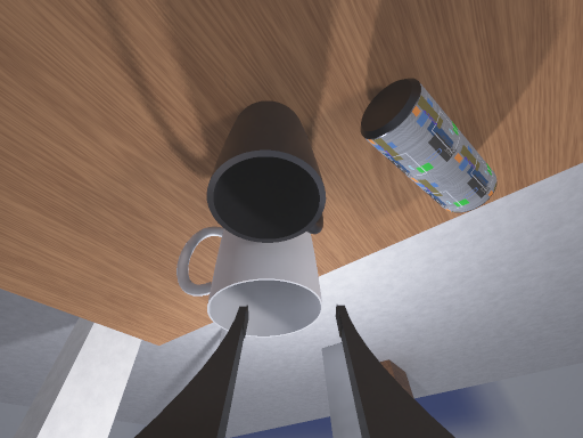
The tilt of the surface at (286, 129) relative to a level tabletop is 86 degrees.
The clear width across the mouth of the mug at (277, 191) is 6.9 centimetres.
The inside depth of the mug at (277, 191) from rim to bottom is 9.3 centimetres.
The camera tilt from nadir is 43 degrees.
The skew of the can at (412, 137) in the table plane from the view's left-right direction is 39 degrees.
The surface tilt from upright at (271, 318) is 0 degrees.
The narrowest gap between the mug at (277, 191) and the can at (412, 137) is 4.3 centimetres.
